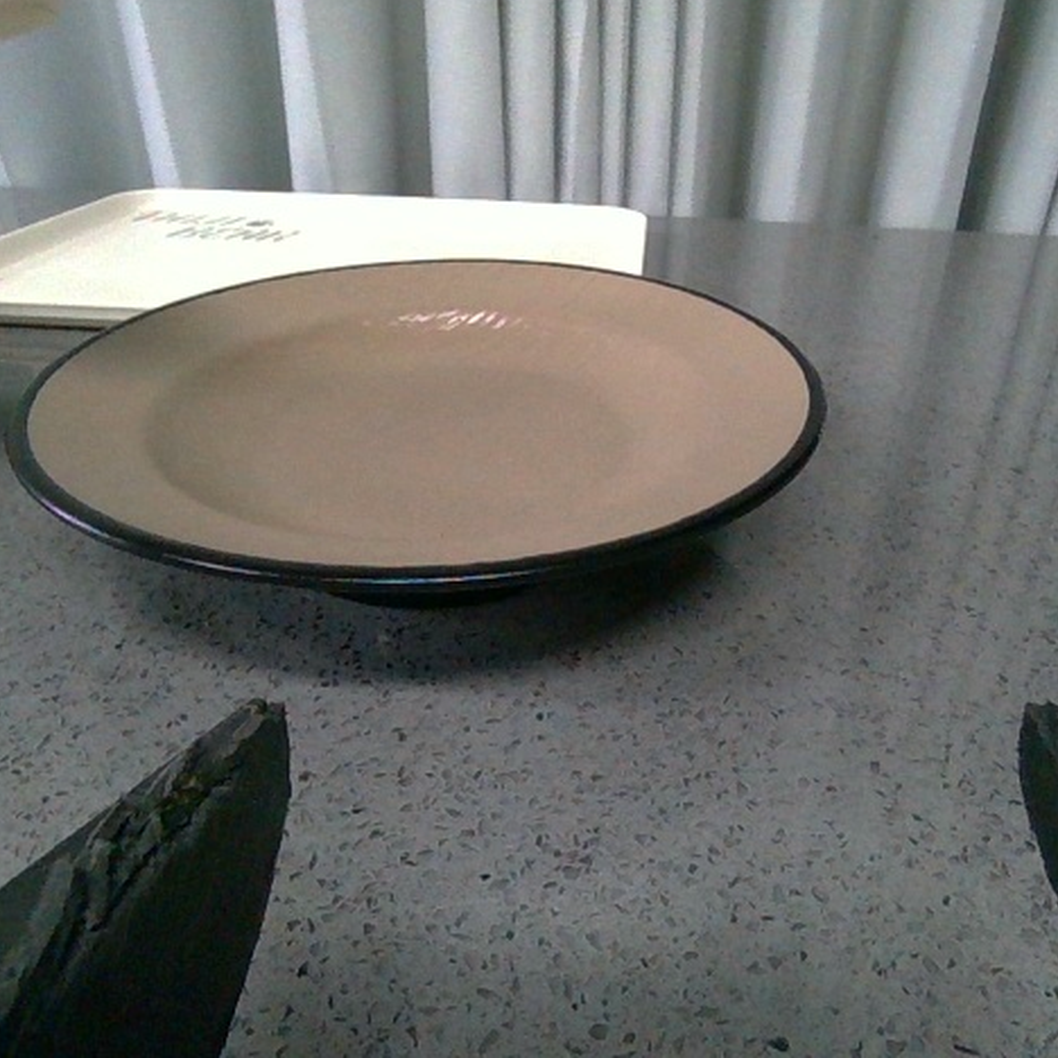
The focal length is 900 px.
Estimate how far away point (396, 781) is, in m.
0.188
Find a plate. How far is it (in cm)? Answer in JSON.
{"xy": [441, 426], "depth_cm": 29.7}
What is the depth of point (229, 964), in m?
0.087
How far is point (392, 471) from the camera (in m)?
0.276
